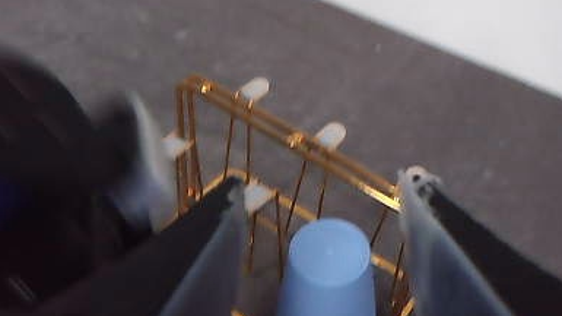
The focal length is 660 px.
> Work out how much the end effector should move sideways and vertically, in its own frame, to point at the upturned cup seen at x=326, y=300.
It's 0.6 centimetres to the left and 22.8 centimetres down in the gripper's frame.
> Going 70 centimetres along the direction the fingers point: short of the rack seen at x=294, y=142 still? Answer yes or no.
no
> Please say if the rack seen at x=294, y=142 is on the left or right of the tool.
Confirmed: left.
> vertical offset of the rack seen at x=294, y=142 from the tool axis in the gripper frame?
For the arm to point straight at the rack seen at x=294, y=142, its up/down shift in the gripper frame is 15.8 centimetres down.
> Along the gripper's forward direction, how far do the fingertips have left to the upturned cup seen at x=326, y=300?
Approximately 24.3 centimetres.
